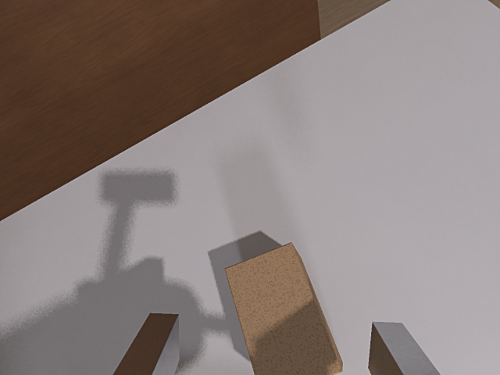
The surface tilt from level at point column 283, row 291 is 0 deg.
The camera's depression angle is 63 deg.
